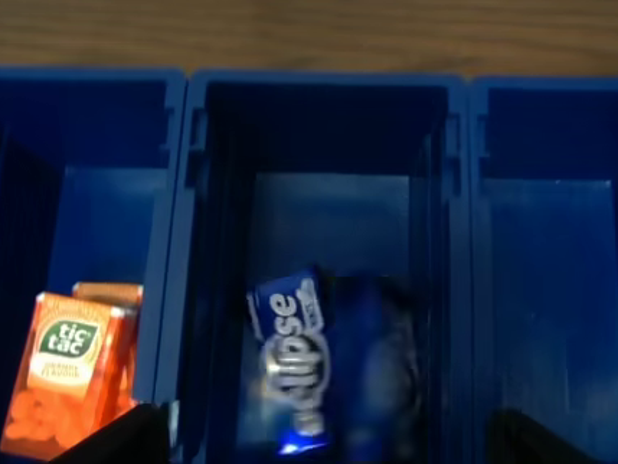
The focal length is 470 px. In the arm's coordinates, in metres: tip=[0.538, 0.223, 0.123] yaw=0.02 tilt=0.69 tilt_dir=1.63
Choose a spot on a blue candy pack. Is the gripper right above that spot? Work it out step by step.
Blue candy pack: at (313, 366)
Spot straight below the gripper: (343, 383)
Offset right in the picture ≈ -0.013 m
Offset up in the picture ≈ 0.006 m
Picture right, in the arm's axes = (cos(yaw), sin(yaw)) = (cos(0.02), sin(0.02)) = (1.000, 0.020)
Picture up, in the arm's axes = (-sin(yaw), cos(yaw)) = (-0.020, 1.000)
Move = offset right × picture right + offset up × picture up = -0.013 × (1.000, 0.020) + 0.006 × (-0.020, 1.000) = (-0.013, 0.006) m
Target = tip + move = (0.538, 0.223) + (-0.013, 0.006) = (0.525, 0.229) m
Length of the move = √((-0.013)² + 0.006²) = 0.014 m
Lined up (within 0.02 m)? 0.014 < 0.02, so yes
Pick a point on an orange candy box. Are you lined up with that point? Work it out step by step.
Orange candy box: at (65, 371)
Spot straight below the gripper: (343, 383)
Offset right in the picture ≈ -0.108 m
Offset up in the picture ≈ 0.003 m
Picture right, in the arm's axes = (cos(yaw), sin(yaw)) = (cos(0.02), sin(0.02)) = (1.000, 0.020)
Picture up, in the arm's axes = (-sin(yaw), cos(yaw)) = (-0.020, 1.000)
Move = offset right × picture right + offset up × picture up = -0.108 × (1.000, 0.020) + 0.003 × (-0.020, 1.000) = (-0.108, 0.001) m
Target = tip + move = (0.538, 0.223) + (-0.108, 0.001) = (0.430, 0.224) m
Length of the move = √((-0.108)² + 0.001²) = 0.108 m
Lined up (within 0.02 m)? 0.108 ≥ 0.02, so no
